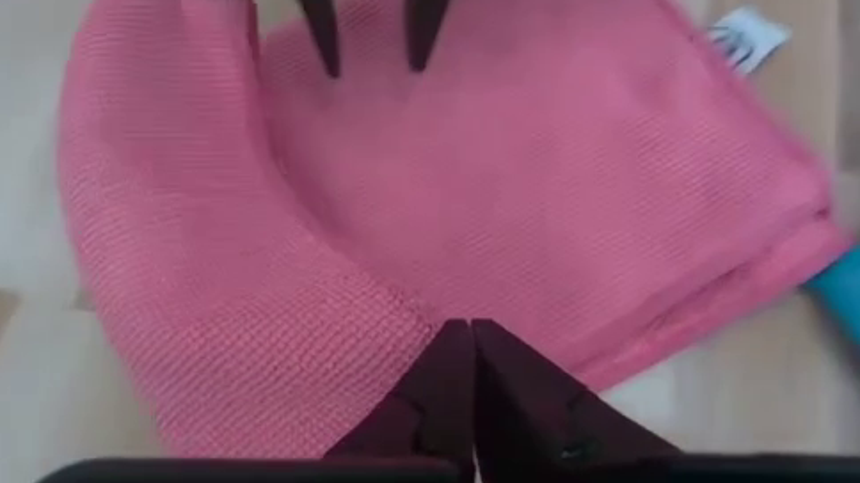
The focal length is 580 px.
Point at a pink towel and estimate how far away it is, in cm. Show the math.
Location: (560, 187)
Edge pixels: (77, 253), (752, 95)
Size in the image = √((752 − 77)² + (253 − 95)²) = 693 px
Real size ≈ 19.6 cm
Distance = focal length × real size / size in the image = 580 × 19.6 / 693 = 16.4 cm
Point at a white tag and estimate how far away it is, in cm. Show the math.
Location: (747, 34)
Edge pixels: (730, 14), (769, 56)
Size in the image = √((769 − 730)² + (56 − 14)²) = 57 px
Real size ≈ 1.9 cm
Distance = focal length × real size / size in the image = 580 × 1.9 / 57 = 19.3 cm
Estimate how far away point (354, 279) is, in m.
0.138
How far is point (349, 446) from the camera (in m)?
0.060
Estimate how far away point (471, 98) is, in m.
0.187
